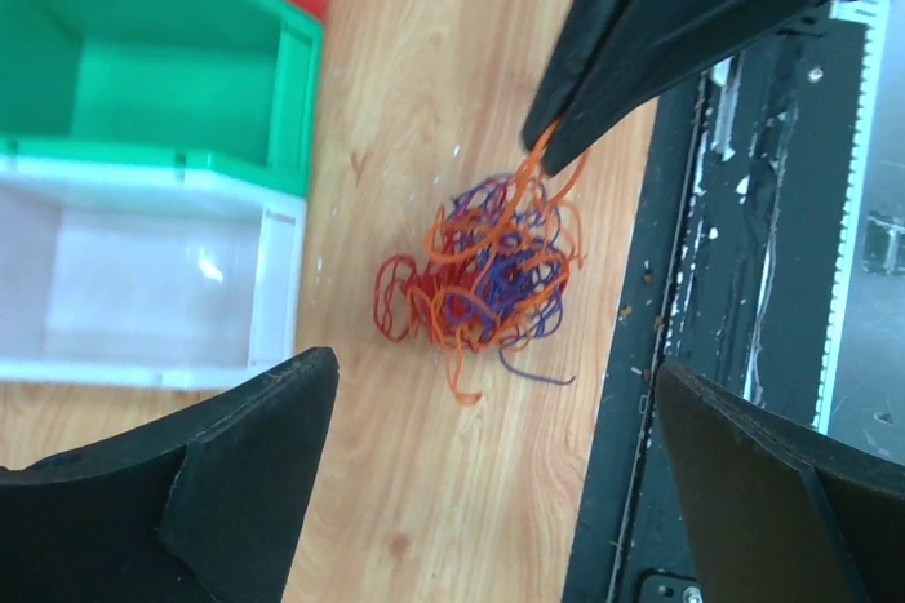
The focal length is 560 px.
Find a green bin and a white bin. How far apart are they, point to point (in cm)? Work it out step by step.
Green bin: pixel (146, 74), depth ≈ 38.4 cm
White bin: pixel (119, 267), depth ≈ 37.3 cm
Difference across the image ≈ 13.6 cm
Depth difference = 38.4 - 37.3 = 1.1 cm
Total distance = √(difference across the image² + depth difference²) = √(13.6² + 1.1²) = 13.6 cm
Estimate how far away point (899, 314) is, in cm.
41.0
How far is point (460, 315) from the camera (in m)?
0.370
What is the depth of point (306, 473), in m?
0.131
